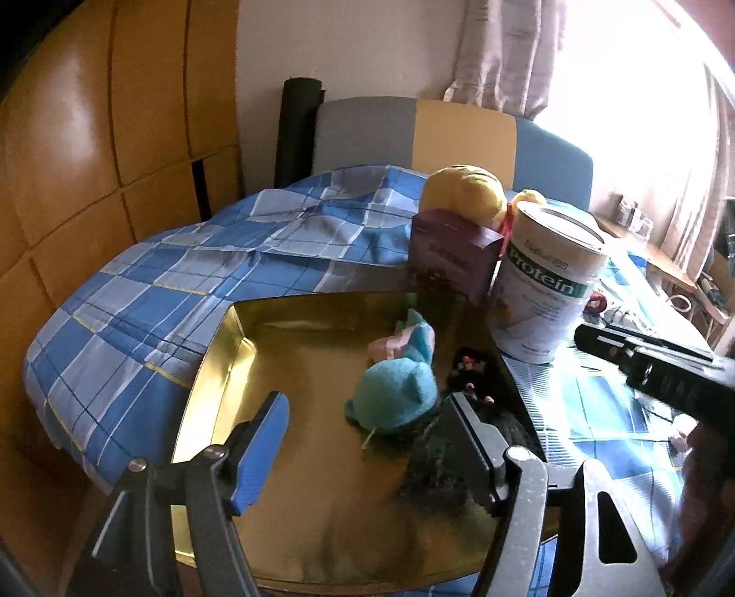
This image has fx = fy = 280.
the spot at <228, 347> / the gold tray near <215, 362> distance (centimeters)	3.3
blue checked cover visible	True
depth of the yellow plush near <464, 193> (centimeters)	28.6
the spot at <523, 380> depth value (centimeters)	27.8
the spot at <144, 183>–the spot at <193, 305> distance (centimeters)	70.8
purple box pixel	<450, 256>
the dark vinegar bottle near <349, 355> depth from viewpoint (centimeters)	Not in the image
